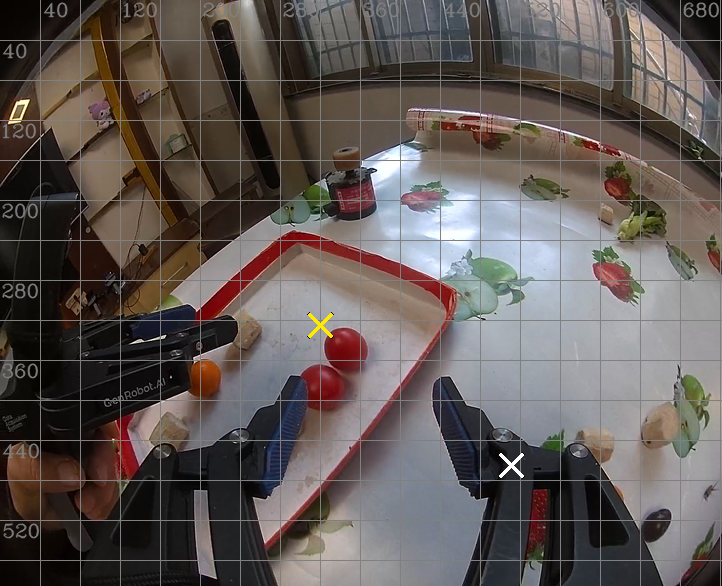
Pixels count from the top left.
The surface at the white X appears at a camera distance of 61 mm.
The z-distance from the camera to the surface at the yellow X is 241 mm.
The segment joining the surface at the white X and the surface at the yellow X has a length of 200 mm.
